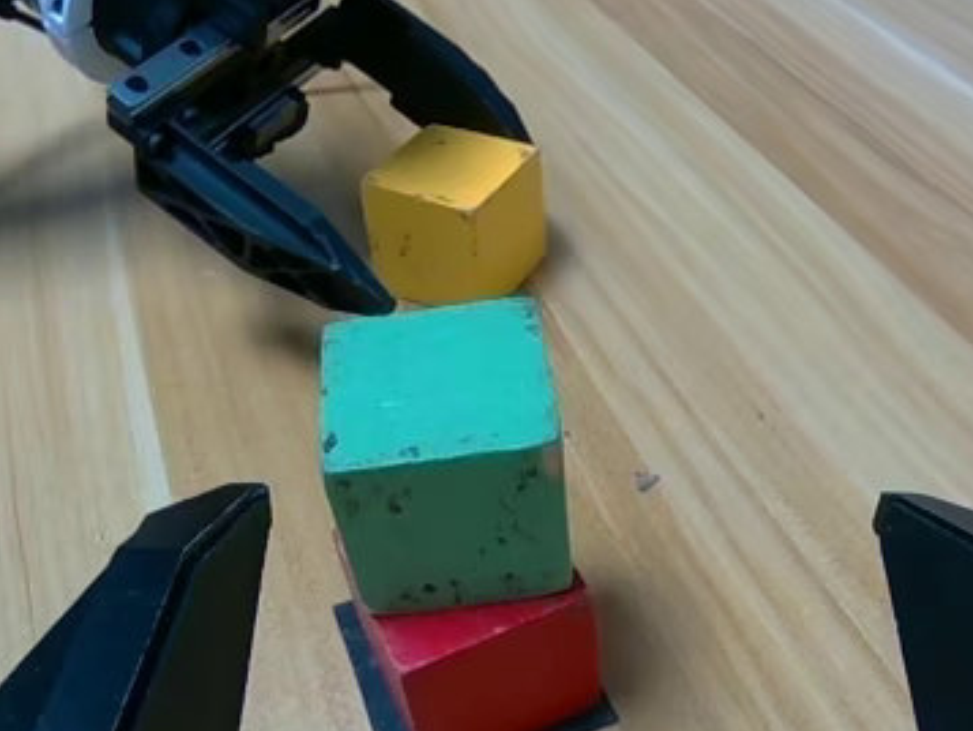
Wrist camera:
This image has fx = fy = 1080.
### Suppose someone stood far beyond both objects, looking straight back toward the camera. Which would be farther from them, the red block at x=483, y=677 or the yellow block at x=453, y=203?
The red block.

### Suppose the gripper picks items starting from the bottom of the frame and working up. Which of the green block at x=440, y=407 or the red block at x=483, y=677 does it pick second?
The green block.

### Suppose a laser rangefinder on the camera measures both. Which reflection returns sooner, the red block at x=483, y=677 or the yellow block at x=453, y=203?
The red block.

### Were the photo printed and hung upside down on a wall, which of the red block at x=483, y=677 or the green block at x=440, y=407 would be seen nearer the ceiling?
The red block.

